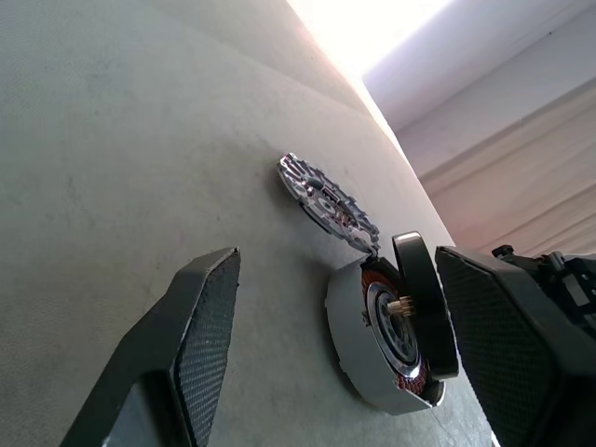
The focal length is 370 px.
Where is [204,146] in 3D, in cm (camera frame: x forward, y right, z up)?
(18.4, -4.8, 4.0)

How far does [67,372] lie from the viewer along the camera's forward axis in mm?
89

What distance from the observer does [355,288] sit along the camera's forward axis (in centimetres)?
18.8

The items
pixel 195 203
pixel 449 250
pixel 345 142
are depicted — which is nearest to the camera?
pixel 449 250

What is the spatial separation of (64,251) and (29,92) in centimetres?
6.0

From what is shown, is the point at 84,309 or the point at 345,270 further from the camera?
the point at 345,270

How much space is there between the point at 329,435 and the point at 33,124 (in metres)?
0.159

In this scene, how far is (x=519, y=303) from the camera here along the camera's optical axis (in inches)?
2.64

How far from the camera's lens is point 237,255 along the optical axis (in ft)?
0.374

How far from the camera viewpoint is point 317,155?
30.3 centimetres

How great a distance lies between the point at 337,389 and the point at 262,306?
0.182ft

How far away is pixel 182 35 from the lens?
22.1 cm

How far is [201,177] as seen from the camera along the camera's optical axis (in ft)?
0.558

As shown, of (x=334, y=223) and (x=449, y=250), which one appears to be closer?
(x=449, y=250)

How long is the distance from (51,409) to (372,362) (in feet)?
0.424

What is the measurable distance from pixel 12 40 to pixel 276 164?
0.467 feet

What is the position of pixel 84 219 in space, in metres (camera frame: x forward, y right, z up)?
(0.115, -0.068, 0.002)

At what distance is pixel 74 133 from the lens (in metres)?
0.128

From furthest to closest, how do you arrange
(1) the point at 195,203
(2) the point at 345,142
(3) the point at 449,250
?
(2) the point at 345,142
(1) the point at 195,203
(3) the point at 449,250

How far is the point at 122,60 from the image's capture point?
167 mm

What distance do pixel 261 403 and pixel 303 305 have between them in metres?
0.058

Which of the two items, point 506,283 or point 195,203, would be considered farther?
point 195,203

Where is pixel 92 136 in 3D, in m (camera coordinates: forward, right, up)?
(0.133, -0.076, 0.033)
